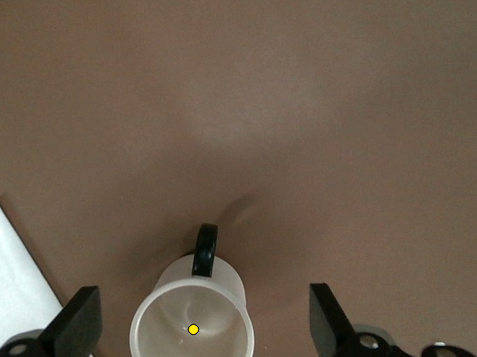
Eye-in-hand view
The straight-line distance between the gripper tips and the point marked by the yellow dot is 8.9 inches.
